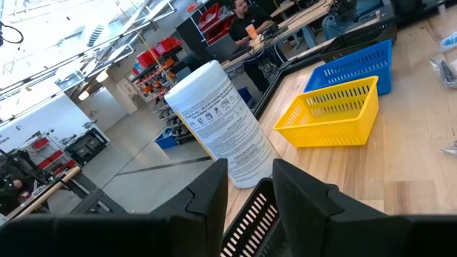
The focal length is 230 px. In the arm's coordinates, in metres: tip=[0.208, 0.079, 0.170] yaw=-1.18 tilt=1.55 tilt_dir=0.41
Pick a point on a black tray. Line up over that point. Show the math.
Black tray: pixel (251, 240)
Where the gripper would land: below the picture
Gap right in the picture ~ -0.078 m
Gap up in the picture ~ 0.128 m
Picture right, in the arm's axes = (cos(yaw), sin(yaw)) = (cos(-1.18), sin(-1.18)) = (0.381, -0.925)
Picture up, in the arm's axes = (-sin(yaw), cos(yaw)) = (0.925, 0.381)
Move = gap right * picture right + gap up * picture up = -0.078 * (0.381, -0.925) + 0.128 * (0.925, 0.381) = (0.089, 0.121) m
New position = tip + move = (0.208, 0.079) + (0.089, 0.121) = (0.297, 0.200) m
Length of the move = sqrt(0.089**2 + 0.121**2) = 0.150 m
Already lined up (within 0.02 m)? 0.150 >= 0.02, so no
